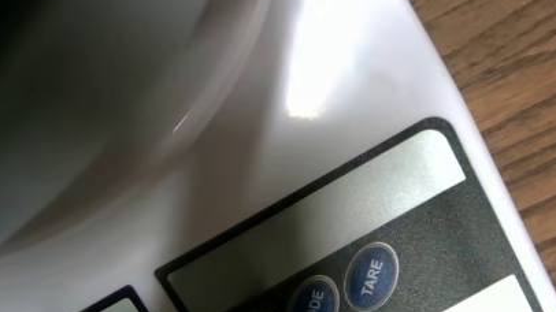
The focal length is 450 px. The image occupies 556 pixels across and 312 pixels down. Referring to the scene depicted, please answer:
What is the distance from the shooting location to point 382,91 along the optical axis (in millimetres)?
92

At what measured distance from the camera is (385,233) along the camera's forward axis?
3.67 inches

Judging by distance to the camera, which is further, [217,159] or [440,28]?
[440,28]

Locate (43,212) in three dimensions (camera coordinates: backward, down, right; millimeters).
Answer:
(-93, 12, -51)

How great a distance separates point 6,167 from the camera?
0.097 metres

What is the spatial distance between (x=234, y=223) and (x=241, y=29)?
40mm

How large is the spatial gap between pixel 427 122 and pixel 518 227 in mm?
30

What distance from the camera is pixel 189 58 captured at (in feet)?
0.311

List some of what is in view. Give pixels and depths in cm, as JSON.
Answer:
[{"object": "scale", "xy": [371, 112], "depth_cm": 9.2}]

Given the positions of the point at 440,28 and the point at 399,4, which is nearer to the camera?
the point at 399,4

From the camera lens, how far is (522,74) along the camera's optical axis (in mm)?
115

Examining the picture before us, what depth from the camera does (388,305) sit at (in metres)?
0.095

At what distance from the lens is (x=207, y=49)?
94 mm

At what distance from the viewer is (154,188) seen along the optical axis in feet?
0.298

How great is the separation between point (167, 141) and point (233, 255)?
0.027m

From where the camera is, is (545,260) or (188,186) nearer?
(188,186)

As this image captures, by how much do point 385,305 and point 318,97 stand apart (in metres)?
0.046

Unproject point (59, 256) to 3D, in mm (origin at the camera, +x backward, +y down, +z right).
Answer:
(-90, 21, -46)
